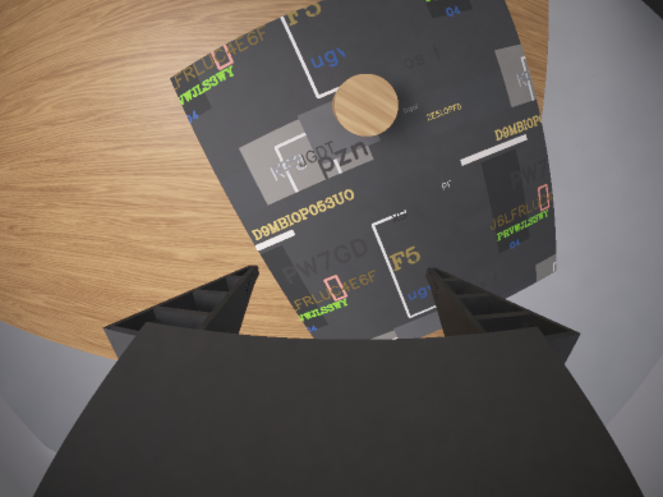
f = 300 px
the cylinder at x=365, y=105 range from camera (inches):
7.1
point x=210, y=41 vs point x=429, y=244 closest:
point x=210, y=41
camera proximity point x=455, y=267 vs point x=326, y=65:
point x=326, y=65
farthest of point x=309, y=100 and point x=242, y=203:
point x=242, y=203
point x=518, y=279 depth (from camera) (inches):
11.8
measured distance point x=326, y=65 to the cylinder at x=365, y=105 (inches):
2.2
